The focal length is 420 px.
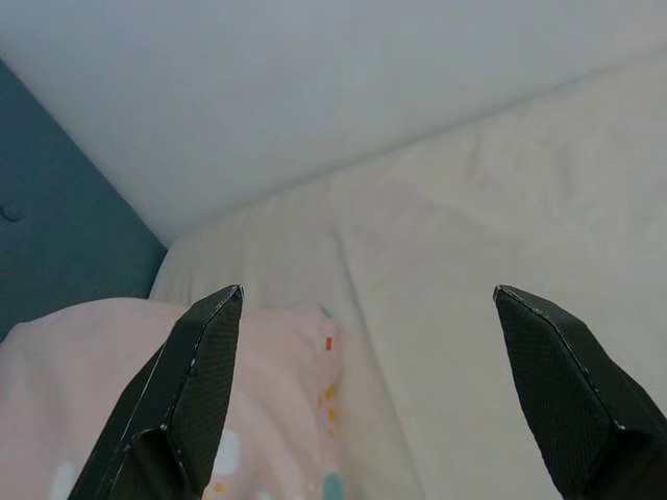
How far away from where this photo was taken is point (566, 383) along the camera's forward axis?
3.09 inches

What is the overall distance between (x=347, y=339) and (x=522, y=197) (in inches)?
12.74

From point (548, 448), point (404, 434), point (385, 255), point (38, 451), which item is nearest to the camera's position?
point (548, 448)

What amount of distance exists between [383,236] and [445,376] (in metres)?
0.258

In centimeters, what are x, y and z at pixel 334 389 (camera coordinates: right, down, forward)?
(-0.2, 15.5, 45.3)

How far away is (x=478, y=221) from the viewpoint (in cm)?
59.6

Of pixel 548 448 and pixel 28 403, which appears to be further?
pixel 28 403

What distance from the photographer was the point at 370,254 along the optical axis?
62.4 cm

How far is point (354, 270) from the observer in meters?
0.610

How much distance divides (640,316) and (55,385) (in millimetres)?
543

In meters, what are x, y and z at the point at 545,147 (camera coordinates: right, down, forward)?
(0.340, -0.159, 0.679)

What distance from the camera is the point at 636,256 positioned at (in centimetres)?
46.8

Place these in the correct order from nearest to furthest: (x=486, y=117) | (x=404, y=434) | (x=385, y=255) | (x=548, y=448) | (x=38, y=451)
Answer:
(x=548, y=448) → (x=38, y=451) → (x=404, y=434) → (x=385, y=255) → (x=486, y=117)

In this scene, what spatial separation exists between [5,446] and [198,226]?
593 mm

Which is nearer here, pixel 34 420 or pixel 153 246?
pixel 34 420

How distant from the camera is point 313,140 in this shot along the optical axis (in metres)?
0.807

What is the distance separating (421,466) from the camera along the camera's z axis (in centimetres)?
38.5

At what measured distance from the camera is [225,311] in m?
0.097

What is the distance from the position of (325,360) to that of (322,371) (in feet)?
0.055

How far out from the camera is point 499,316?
0.377 feet

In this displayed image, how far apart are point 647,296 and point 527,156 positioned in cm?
31.4

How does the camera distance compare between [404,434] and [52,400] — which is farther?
[404,434]

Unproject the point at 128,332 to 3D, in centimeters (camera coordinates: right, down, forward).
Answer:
(-20.1, 8.5, 40.7)
